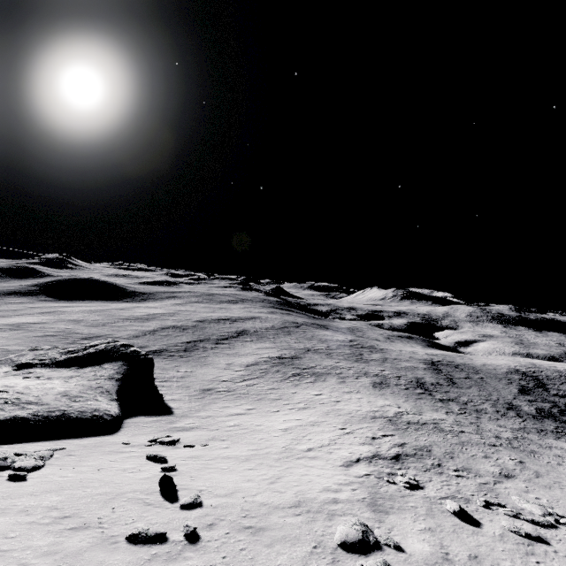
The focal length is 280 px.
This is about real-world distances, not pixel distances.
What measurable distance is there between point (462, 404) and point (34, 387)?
47804 mm

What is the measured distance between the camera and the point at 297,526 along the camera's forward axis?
10.3 m

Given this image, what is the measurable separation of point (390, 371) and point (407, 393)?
34.5 feet

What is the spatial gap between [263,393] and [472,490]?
2316cm

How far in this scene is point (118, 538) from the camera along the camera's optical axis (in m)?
8.37

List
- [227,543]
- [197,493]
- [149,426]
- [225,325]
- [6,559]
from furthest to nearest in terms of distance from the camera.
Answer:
[225,325], [149,426], [197,493], [227,543], [6,559]

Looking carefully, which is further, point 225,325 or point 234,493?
point 225,325

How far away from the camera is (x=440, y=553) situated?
985 cm

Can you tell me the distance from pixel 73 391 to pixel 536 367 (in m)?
86.7

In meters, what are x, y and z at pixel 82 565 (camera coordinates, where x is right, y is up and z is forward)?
(-5.08, -7.16, 7.17)

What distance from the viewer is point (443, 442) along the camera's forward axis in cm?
2316

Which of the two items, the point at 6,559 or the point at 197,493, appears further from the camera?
the point at 197,493

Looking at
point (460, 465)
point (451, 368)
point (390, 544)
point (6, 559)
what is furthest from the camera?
point (451, 368)

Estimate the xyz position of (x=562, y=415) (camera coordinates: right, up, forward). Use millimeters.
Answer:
(39006, -18425, 39438)

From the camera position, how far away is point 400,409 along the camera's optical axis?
31516 millimetres

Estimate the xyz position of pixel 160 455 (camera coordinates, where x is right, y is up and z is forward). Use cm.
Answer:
(-670, -941, 1548)

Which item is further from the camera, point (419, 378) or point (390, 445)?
point (419, 378)

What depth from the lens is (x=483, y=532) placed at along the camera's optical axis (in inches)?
456

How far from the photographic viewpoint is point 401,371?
49.9 metres

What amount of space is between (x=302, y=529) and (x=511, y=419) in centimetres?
3852

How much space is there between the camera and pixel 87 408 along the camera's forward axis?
2186 centimetres

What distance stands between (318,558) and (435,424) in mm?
24238

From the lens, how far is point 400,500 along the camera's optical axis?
13523 millimetres
